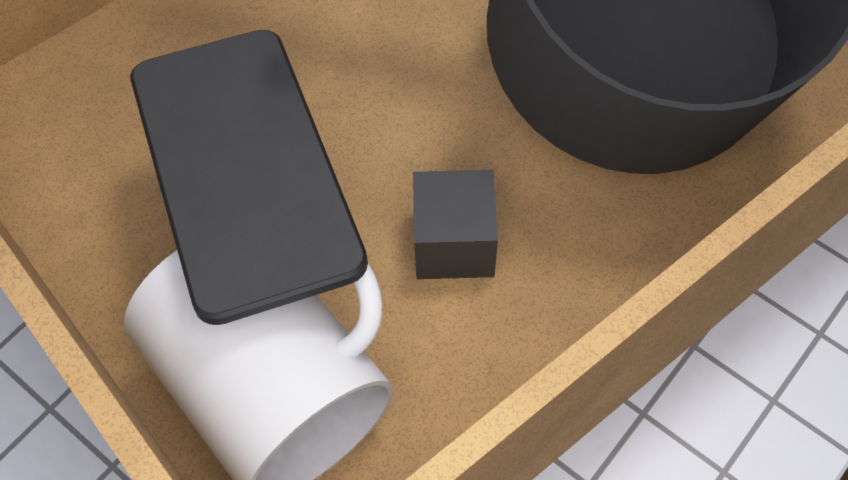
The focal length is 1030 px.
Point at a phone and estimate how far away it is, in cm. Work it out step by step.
Location: (245, 178)
Edges: (163, 198), (325, 151)
Apparent size = √((325 − 163)² + (198 − 151)²) = 169 px
Real size ≈ 7.5 cm
Depth = focal length × real size / apparent size = 1030 × 7.5 / 169 = 45.7 cm
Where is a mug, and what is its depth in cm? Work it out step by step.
Location: (265, 376)
Edges: (146, 361), (385, 377)
Apparent size = √((385 − 146)² + (377 − 361)²) = 240 px
Real size ≈ 11.1 cm
Depth = focal length × real size / apparent size = 1030 × 11.1 / 240 = 47.6 cm
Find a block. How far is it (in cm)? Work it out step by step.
Location: (455, 224)
Edges: (454, 171), (457, 277)
Apparent size = √((457 − 454)² + (277 − 171)²) = 106 px
Real size ≈ 5.6 cm
Depth = focal length × real size / apparent size = 1030 × 5.6 / 106 = 54.4 cm
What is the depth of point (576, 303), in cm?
53.8
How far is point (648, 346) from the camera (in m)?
0.448
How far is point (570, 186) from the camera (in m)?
0.572
